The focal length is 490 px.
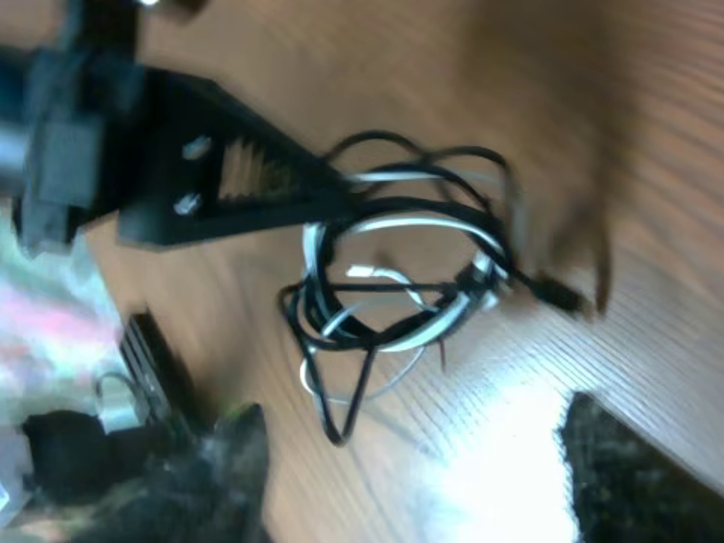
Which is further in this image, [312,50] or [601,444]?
[312,50]

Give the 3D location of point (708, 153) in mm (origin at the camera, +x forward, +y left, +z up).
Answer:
(225, -170, 58)

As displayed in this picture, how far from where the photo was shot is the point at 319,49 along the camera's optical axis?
17.47 inches

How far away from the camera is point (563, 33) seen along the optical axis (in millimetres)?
281

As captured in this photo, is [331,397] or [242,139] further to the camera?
[331,397]

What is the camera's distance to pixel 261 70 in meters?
0.51

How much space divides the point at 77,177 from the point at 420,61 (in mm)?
267

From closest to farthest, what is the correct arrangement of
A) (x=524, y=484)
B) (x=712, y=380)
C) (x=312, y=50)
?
(x=712, y=380) → (x=524, y=484) → (x=312, y=50)

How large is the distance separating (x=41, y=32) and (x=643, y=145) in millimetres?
824

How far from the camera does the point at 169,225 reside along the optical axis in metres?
0.19

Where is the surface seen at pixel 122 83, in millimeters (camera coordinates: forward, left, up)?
(166, 78, 62)

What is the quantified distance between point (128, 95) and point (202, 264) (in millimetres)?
423

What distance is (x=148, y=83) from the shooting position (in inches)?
6.81

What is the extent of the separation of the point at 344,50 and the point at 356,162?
0.10 meters

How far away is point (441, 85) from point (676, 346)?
0.746 ft

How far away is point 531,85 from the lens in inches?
11.58

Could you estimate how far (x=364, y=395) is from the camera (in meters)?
0.38

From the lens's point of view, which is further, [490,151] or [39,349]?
[39,349]

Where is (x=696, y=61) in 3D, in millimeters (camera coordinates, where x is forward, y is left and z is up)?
(230, -168, 106)

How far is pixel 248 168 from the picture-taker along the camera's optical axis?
0.638 ft

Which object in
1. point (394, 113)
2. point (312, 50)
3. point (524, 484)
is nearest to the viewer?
point (524, 484)

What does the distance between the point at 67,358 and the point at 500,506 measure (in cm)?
107.2

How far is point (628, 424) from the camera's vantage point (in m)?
0.24
